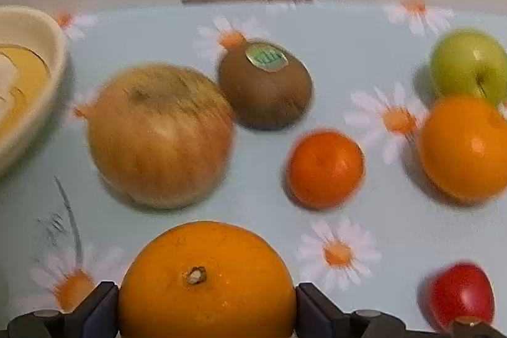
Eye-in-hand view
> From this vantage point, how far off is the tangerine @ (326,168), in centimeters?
21.5
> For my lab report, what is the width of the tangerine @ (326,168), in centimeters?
4.1
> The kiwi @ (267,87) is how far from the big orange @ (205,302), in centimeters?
15.6
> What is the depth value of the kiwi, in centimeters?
24.6
